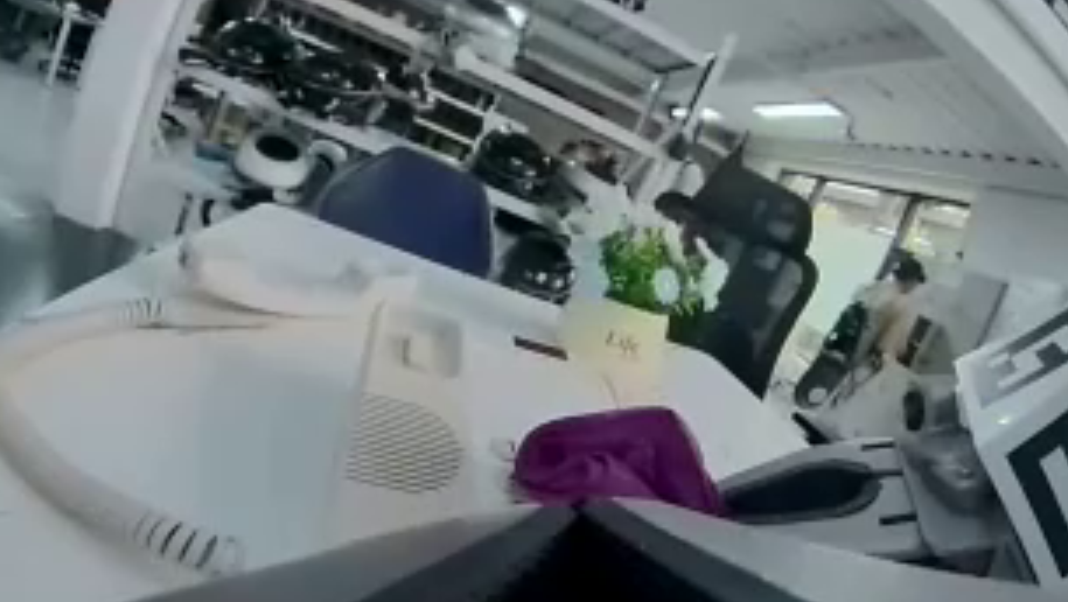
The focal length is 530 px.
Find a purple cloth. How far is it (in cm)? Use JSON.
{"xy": [628, 453], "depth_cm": 21.3}
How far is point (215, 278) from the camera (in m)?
0.31
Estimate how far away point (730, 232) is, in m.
1.37
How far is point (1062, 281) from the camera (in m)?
2.83
